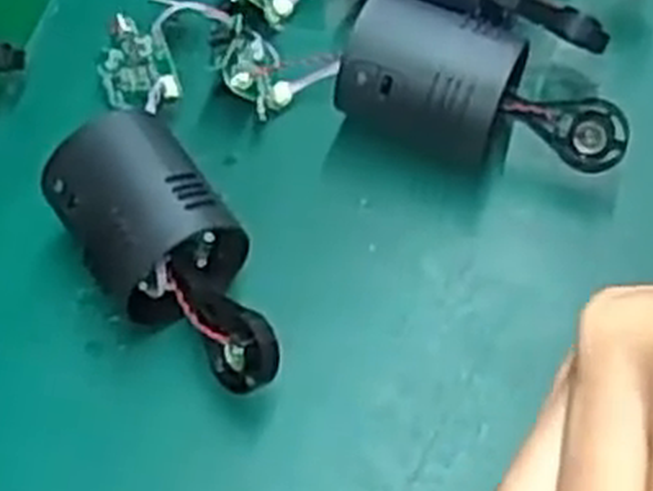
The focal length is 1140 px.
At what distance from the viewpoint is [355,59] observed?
0.452 m

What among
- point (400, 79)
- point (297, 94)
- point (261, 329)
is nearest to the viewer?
point (261, 329)

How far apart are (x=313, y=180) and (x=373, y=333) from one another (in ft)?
0.244

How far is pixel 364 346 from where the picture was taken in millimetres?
443

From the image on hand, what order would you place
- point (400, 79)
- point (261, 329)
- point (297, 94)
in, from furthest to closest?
1. point (297, 94)
2. point (400, 79)
3. point (261, 329)

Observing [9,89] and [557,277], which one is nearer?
[557,277]

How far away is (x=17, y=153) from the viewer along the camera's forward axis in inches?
19.49

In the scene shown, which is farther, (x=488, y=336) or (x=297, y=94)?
(x=297, y=94)

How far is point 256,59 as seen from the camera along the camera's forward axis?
19.72 inches

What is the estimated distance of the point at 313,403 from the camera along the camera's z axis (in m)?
0.432

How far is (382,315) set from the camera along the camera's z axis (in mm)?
451

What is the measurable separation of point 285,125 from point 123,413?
14.3 cm

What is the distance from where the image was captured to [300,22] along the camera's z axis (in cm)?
52.2

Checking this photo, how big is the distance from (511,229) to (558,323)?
0.157 ft

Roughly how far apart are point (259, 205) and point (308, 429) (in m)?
0.099

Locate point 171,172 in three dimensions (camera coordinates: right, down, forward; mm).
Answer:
(-57, -27, 421)

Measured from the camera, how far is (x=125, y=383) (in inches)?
17.25

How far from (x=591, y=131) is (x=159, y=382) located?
0.642ft

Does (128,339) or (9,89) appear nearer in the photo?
(128,339)

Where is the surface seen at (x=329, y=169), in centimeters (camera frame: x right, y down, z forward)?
(0.1, -3.2, 48.3)

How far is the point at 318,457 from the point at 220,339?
0.057m

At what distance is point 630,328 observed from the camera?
200 millimetres

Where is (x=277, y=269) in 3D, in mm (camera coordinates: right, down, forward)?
(-20, 9, 459)
